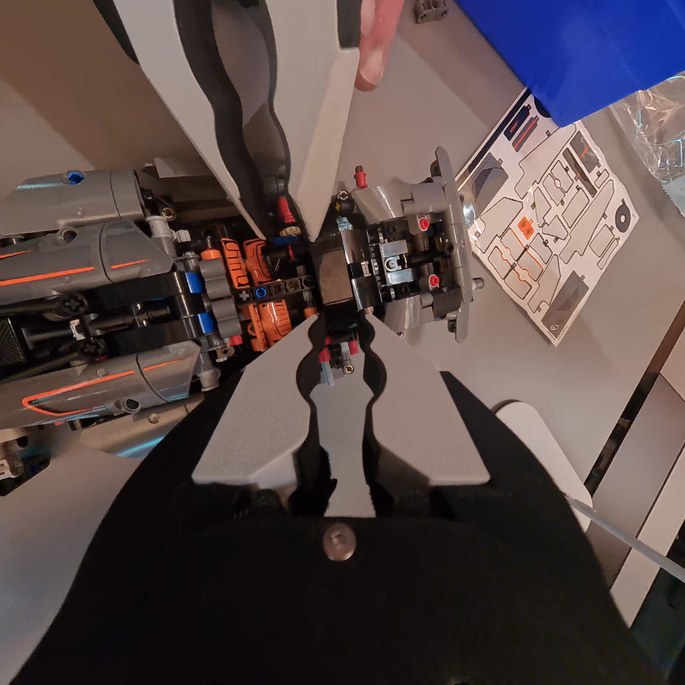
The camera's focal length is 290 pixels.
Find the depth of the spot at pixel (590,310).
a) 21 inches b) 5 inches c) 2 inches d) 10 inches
d
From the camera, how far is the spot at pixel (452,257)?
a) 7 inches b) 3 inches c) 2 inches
a
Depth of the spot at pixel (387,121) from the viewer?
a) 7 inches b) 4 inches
a
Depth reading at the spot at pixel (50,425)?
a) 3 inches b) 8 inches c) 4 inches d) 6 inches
d
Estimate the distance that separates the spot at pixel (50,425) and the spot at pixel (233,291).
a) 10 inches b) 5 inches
b
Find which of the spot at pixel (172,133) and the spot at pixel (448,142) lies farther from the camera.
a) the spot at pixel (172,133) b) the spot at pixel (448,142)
b
